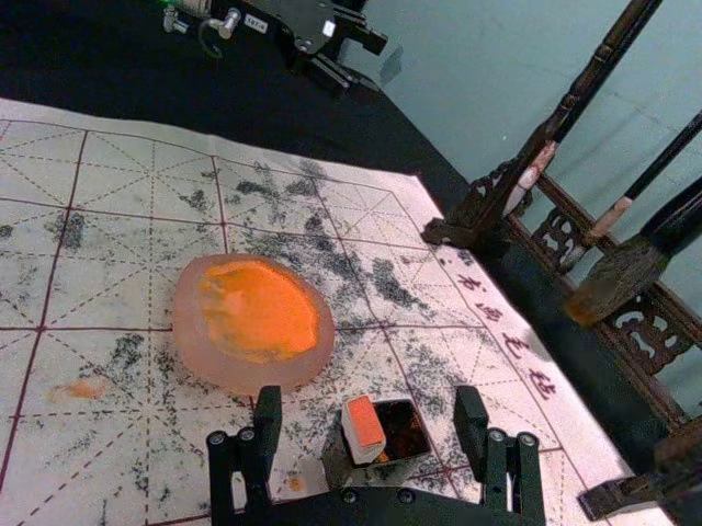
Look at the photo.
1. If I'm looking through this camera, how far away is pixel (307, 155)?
472 millimeters.
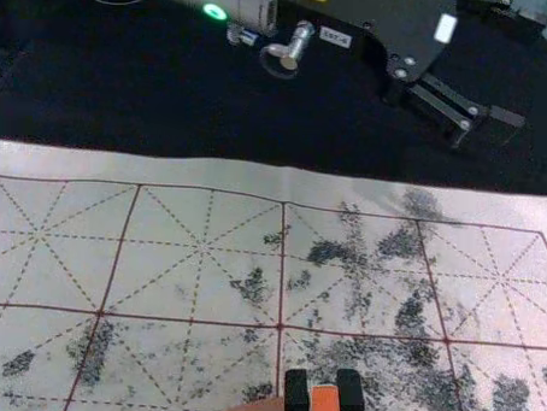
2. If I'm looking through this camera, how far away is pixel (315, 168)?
367 millimeters.
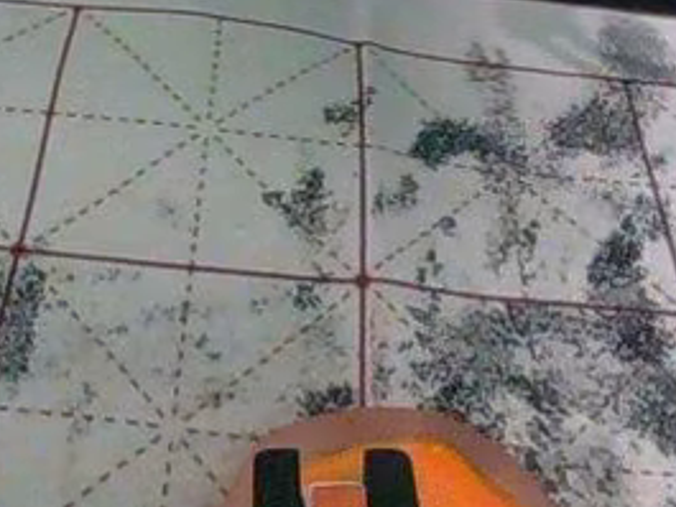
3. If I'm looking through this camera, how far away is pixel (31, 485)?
244 millimeters.
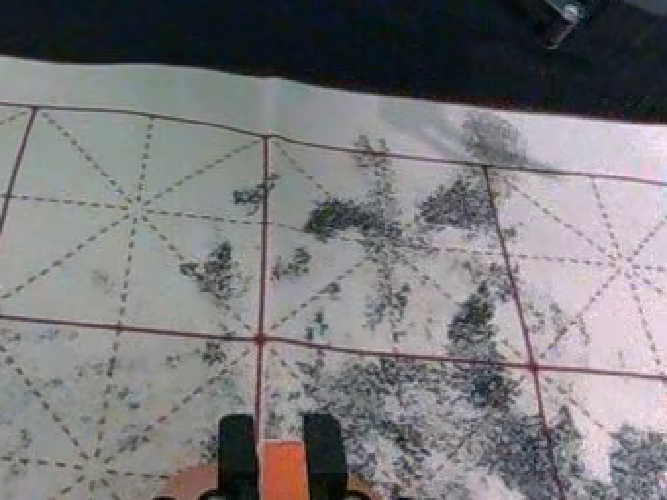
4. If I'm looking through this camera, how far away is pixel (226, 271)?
286 millimeters.
